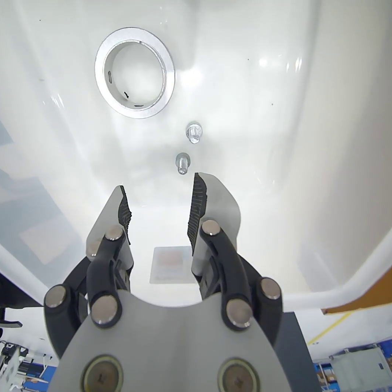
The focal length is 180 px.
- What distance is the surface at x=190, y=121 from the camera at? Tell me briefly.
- The camera sees the surface at x=190, y=121 at a depth of 134 mm.
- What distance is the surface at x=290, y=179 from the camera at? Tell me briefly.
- The camera sees the surface at x=290, y=179 at a depth of 174 mm.
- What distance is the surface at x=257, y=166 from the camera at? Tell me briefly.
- The camera sees the surface at x=257, y=166 at a depth of 163 mm.
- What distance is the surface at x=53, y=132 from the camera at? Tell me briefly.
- The camera sees the surface at x=53, y=132 at a depth of 130 mm.
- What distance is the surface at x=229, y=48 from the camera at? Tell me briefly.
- The camera sees the surface at x=229, y=48 at a depth of 107 mm.
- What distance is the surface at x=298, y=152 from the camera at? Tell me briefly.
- The camera sees the surface at x=298, y=152 at a depth of 157 mm.
